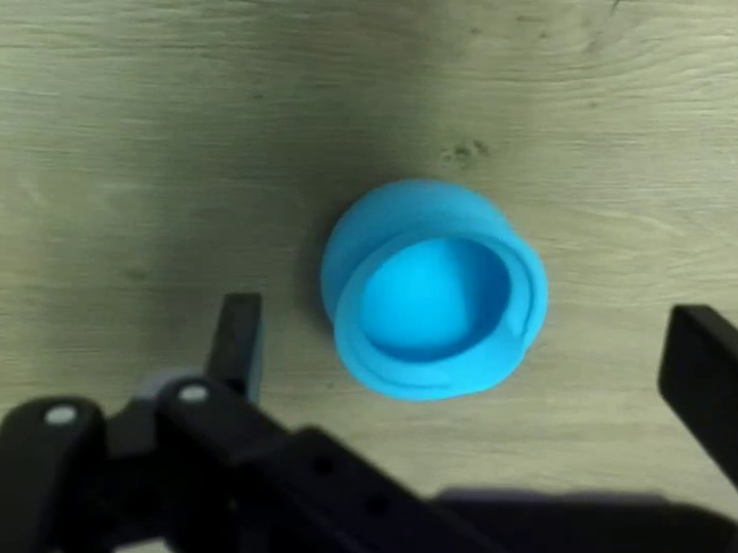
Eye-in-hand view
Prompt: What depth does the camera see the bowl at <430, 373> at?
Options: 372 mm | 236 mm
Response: 372 mm

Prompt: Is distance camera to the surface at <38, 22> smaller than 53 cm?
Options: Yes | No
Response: Yes

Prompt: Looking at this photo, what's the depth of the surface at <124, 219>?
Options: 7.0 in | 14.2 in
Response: 14.2 in

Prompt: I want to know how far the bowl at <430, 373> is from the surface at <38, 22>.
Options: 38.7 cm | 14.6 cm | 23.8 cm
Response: 23.8 cm

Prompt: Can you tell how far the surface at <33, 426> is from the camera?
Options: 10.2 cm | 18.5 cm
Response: 10.2 cm

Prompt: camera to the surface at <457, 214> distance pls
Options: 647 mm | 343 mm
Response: 343 mm

